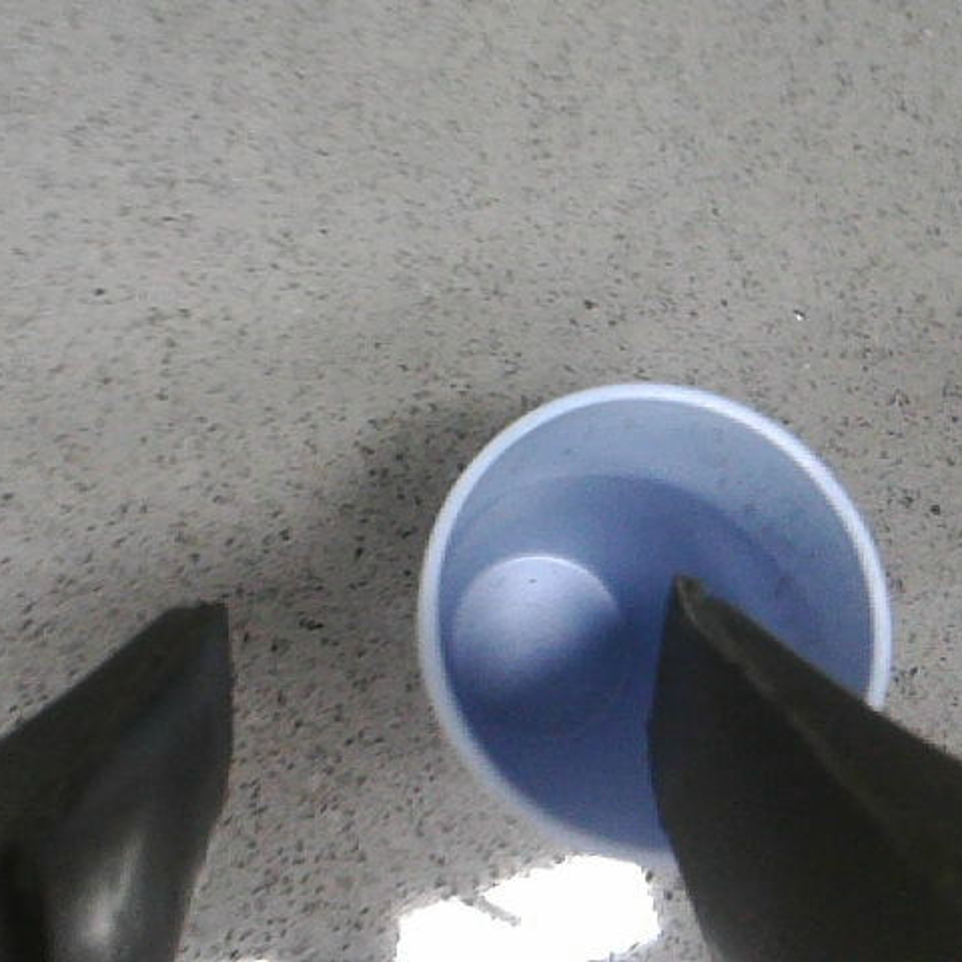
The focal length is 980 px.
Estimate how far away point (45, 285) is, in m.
0.28
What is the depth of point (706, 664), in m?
0.10
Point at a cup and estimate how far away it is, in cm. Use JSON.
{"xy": [622, 490], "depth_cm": 21.8}
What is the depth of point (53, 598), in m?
0.26
